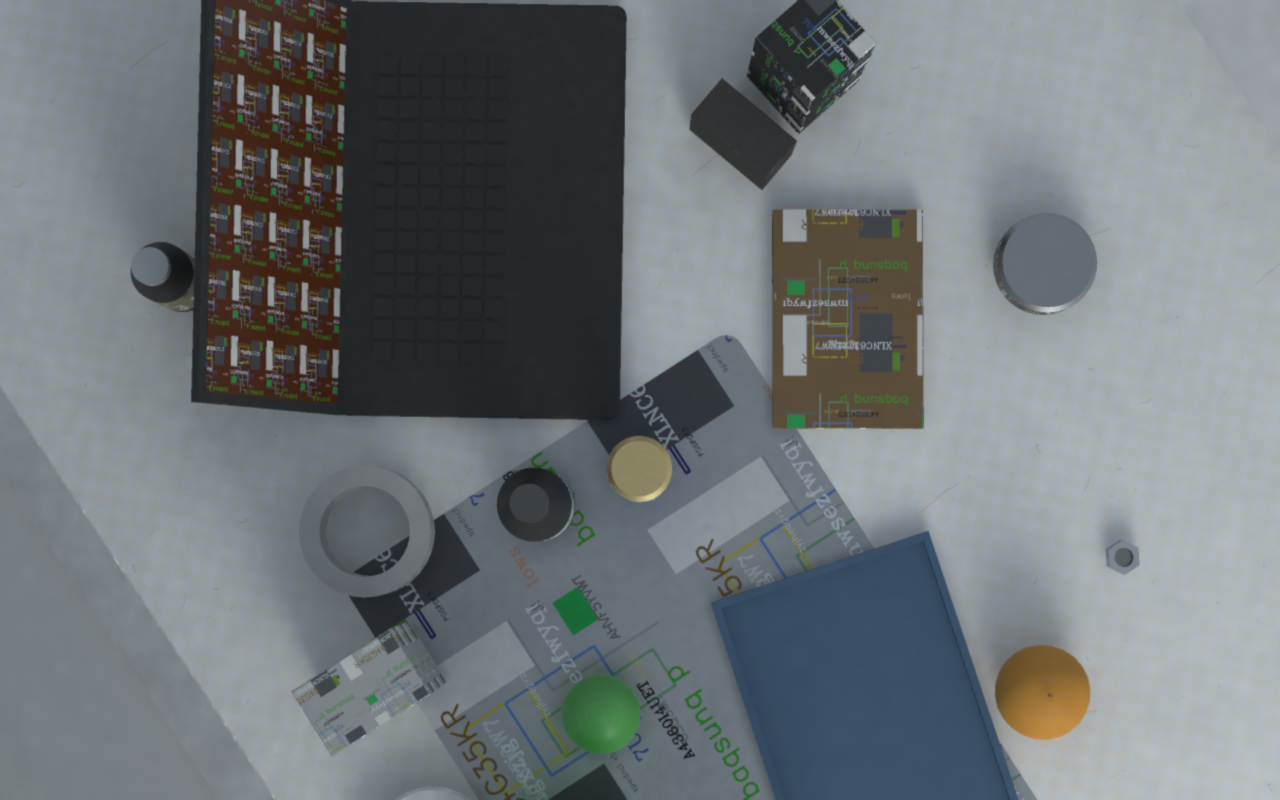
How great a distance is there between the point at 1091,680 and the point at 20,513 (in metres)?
1.204

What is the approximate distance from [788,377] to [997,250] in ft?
0.684

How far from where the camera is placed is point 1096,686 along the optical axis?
7.412 feet

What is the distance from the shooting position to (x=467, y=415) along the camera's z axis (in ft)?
7.411

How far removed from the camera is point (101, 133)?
7.491 ft

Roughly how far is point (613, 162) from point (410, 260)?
0.193 metres

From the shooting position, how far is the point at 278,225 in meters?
2.166

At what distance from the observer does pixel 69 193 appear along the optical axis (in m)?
2.281

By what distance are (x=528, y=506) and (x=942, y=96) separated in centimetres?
54.8

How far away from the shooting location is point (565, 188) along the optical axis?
2.268 meters

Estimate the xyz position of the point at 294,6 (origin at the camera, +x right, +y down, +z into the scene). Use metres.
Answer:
(-0.286, -0.326, 2.190)

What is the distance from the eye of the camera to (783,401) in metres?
2.259

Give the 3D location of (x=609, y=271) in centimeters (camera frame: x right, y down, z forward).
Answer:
(-2.6, -11.0, 226.5)

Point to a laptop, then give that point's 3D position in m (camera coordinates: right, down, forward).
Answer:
(410, 208), at (-0.197, -0.164, 2.267)

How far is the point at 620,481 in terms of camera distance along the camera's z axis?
2134mm
